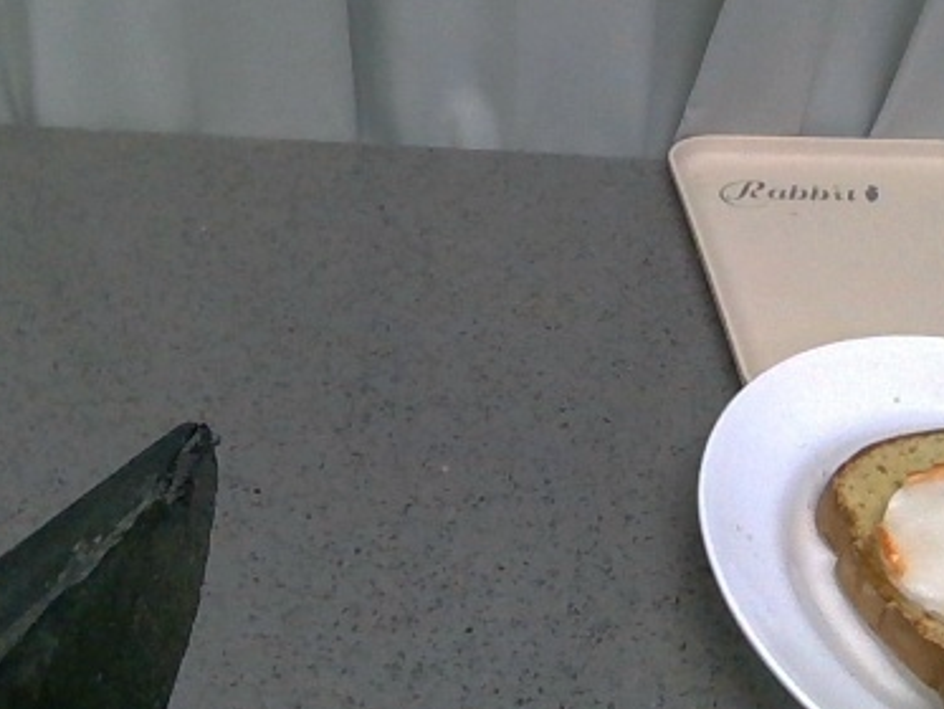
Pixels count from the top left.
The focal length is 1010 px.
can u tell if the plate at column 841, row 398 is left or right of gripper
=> right
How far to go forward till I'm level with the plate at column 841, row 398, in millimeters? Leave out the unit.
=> 263
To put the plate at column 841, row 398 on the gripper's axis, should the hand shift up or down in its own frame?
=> down
